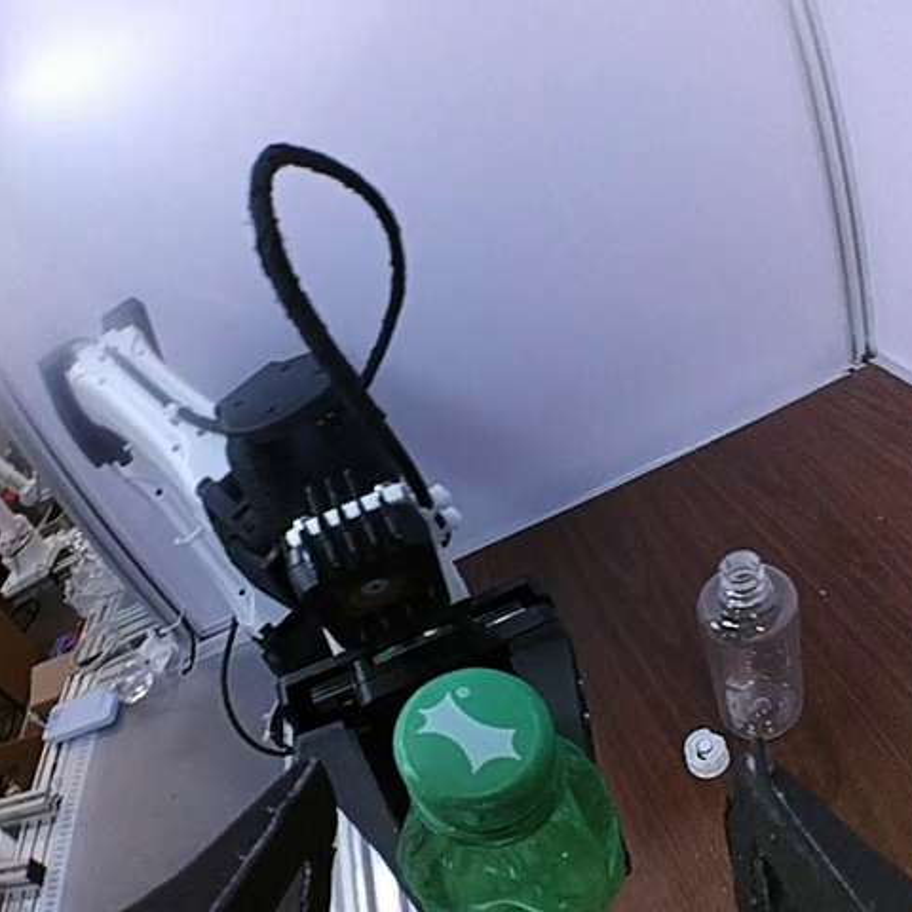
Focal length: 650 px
Would a stick that only spans the distance from the camera to the green bottle at (510,827) be long enough to touch the white cap at (705,749) from the camera?
no
In 'the white cap at (705,749) is ___ the camera than the green bottle at (510,827)', which phrase, farther from or closer to, would make the sentence wrong?
closer to
To decrease the gap between the green cap at (472,732) and the white cap at (705,749) by moving only the green cap at (472,732), do I sweep it left or right in the image?
right
After a horizontal flip (left swapped with right), which half of the image would the white cap at (705,749) be in, right or left?
left
